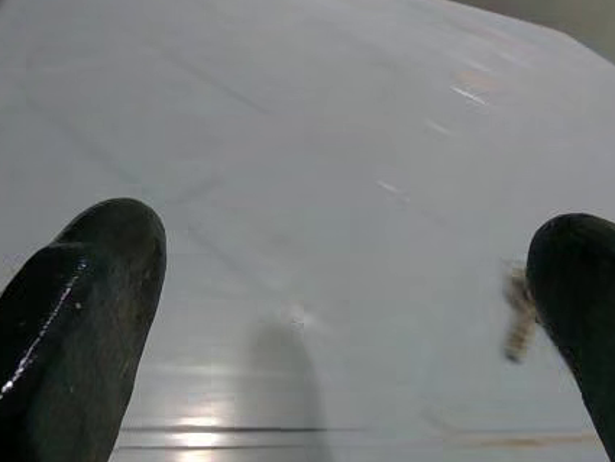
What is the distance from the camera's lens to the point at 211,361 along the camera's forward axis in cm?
17.5

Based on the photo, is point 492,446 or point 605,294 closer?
point 605,294

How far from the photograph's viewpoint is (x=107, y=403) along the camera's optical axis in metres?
0.080

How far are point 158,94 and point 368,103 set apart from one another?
149 mm

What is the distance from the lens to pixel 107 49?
0.335 m

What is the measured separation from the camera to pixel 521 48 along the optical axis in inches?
28.19

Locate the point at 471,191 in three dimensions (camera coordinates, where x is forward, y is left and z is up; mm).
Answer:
(321, -90, 22)

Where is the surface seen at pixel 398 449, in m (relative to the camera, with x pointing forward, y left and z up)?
(0.171, -0.026, -0.062)

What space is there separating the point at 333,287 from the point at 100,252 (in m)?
0.147

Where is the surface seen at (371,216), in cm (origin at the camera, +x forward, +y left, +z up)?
(26.9, -2.9, 0.7)

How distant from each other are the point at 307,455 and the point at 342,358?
3.9 centimetres

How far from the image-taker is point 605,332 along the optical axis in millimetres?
82

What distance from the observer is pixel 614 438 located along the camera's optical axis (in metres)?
0.081

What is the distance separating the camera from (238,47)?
40.5cm

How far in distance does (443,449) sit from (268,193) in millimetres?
129

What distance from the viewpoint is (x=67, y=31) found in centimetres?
34.0

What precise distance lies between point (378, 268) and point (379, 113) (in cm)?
17.1

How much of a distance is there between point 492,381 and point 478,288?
0.164 feet

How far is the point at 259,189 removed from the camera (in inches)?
10.19

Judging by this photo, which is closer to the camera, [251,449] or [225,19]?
[251,449]

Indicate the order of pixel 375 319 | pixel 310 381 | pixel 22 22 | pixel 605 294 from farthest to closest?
pixel 22 22 > pixel 375 319 > pixel 310 381 > pixel 605 294

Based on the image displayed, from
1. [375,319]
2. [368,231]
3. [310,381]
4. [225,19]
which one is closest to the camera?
[310,381]
